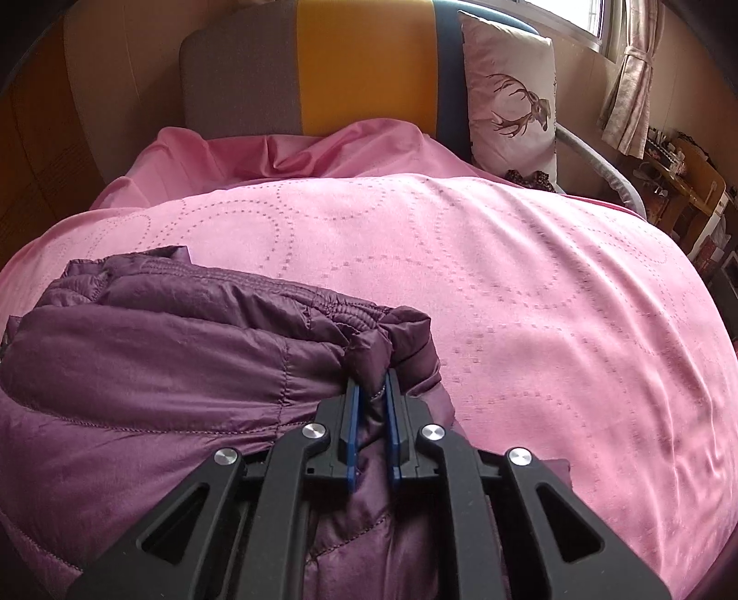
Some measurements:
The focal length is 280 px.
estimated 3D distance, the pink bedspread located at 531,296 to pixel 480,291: 4cm
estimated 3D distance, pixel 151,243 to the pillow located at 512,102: 80cm
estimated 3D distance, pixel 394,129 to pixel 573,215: 53cm
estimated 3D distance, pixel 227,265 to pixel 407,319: 14cm
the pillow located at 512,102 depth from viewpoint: 51cm
